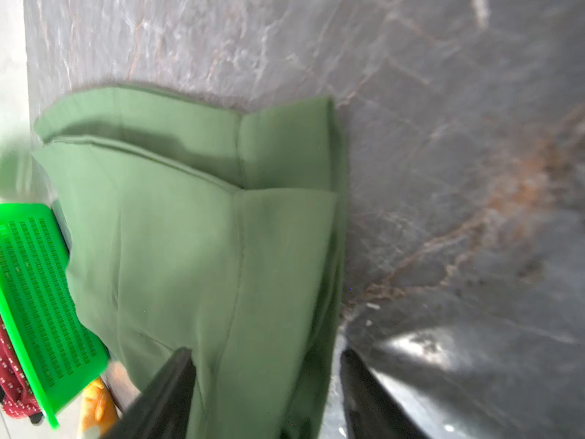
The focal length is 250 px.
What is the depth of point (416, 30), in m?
0.060
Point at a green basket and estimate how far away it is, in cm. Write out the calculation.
Location: (63, 355)
Endpoints: (3, 203), (77, 394)
Apparent size = sqrt((77 - 3)^2 + (394 - 203)^2) = 205 px
Actual size: about 30.1 cm
Distance from the camera = focal length * actual size / apparent size = 250 * 30.1 / 205 = 36.7 cm
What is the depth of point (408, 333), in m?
0.081
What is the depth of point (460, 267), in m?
0.067
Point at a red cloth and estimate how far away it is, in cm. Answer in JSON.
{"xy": [21, 406], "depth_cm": 35.6}
